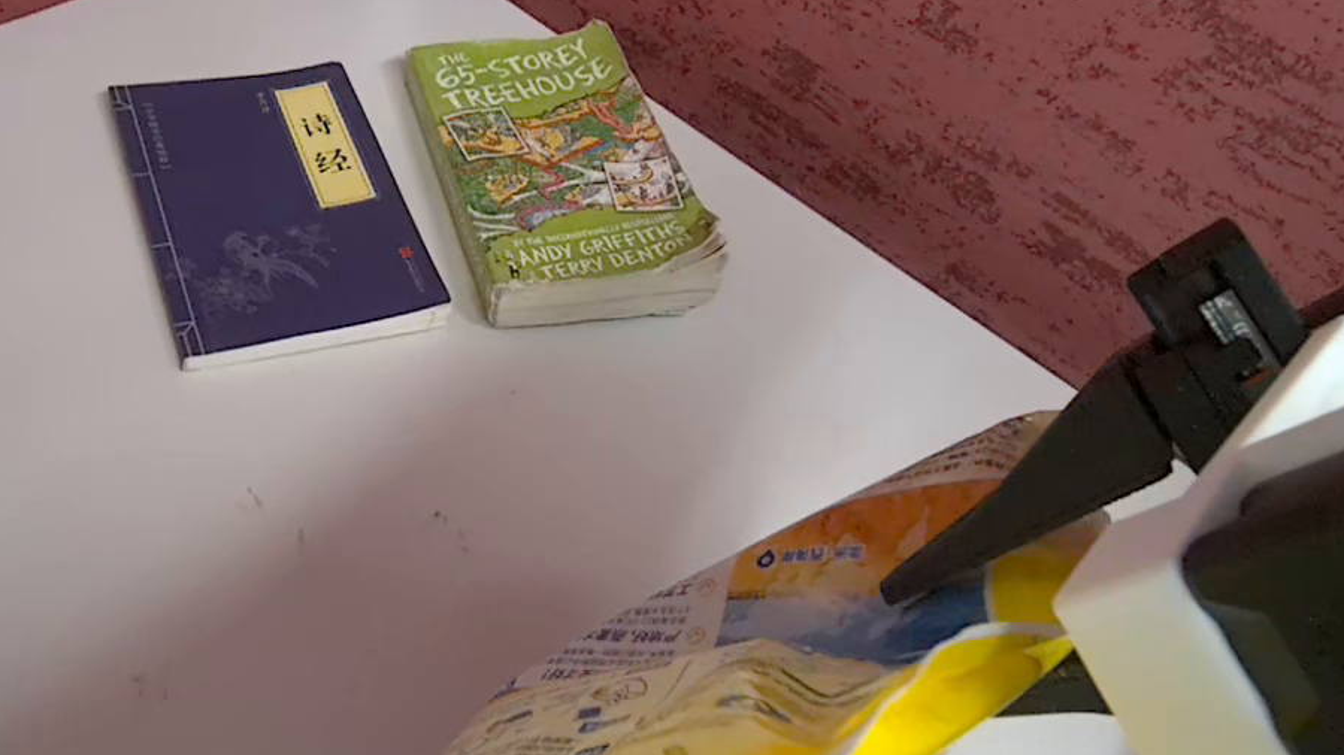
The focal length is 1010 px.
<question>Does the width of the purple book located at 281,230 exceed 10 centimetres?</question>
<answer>Yes</answer>
